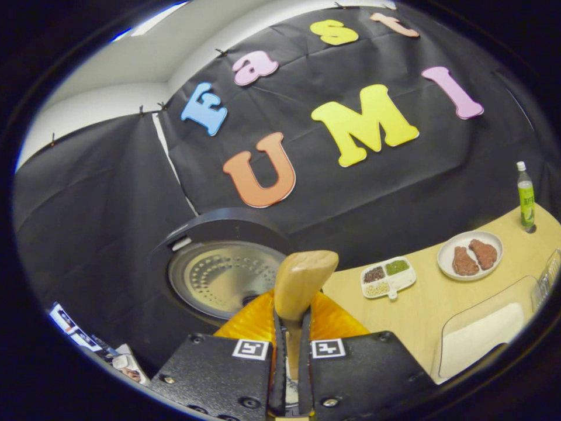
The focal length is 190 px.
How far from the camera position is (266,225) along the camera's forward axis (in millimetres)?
183

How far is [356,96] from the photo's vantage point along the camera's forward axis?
22.81 inches

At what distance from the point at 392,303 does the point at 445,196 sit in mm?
517

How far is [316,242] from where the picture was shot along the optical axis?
78.9cm

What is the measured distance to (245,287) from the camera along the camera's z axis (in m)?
0.23

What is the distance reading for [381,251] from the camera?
689mm

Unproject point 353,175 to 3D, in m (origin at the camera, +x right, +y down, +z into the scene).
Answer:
(0.278, -0.156, 0.670)

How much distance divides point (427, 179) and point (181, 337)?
5.030ft

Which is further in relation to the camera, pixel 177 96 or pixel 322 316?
pixel 177 96

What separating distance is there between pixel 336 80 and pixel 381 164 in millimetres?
448

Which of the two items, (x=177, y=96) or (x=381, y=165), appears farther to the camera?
(x=177, y=96)

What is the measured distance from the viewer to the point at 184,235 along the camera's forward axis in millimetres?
173

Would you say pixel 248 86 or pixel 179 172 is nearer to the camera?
pixel 248 86

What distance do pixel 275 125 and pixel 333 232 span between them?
1.890ft

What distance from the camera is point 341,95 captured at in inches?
23.62

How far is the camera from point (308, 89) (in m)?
0.63

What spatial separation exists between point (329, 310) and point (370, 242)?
27.25 inches

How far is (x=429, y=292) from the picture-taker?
1.048 ft

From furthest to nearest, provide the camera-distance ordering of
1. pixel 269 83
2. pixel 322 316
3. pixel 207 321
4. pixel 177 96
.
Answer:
pixel 177 96, pixel 269 83, pixel 207 321, pixel 322 316

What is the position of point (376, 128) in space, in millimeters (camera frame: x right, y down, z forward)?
(366, -361, 591)

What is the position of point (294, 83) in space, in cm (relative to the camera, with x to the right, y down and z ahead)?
(5.1, -63.2, 64.4)

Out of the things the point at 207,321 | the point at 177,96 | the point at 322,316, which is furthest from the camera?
the point at 177,96

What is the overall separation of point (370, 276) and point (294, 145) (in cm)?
63.2
